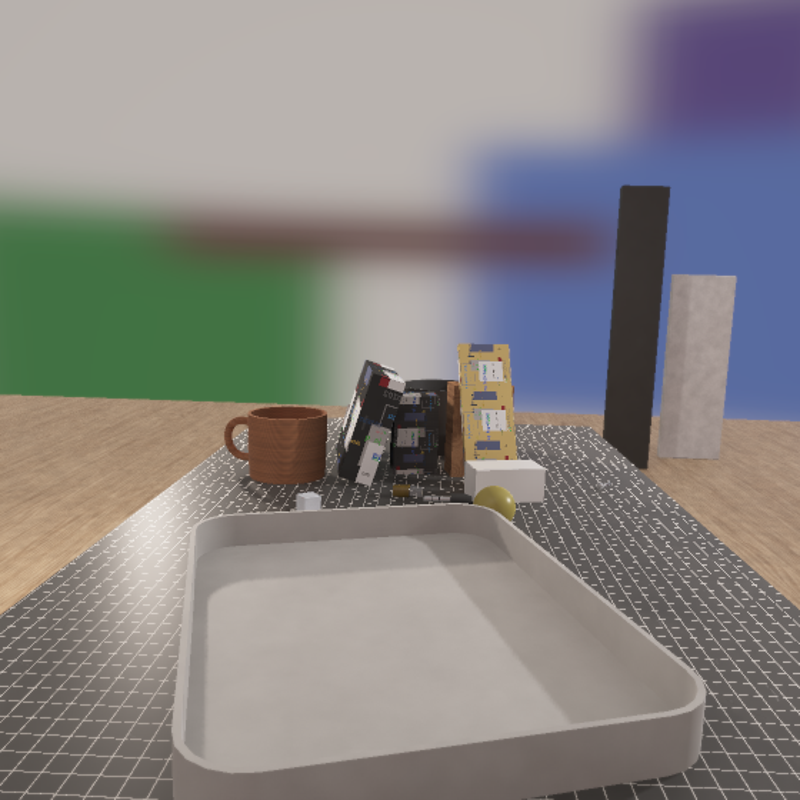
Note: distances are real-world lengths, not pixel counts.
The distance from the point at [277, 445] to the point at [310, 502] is 130 millimeters.
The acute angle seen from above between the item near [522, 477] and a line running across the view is 11°.
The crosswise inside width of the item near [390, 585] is 268 millimeters.
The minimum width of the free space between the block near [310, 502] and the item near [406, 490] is 98 millimeters.
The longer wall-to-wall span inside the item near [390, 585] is 350 millimeters.
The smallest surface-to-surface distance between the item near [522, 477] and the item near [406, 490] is 51 millimeters.
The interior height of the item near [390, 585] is 29 millimeters.
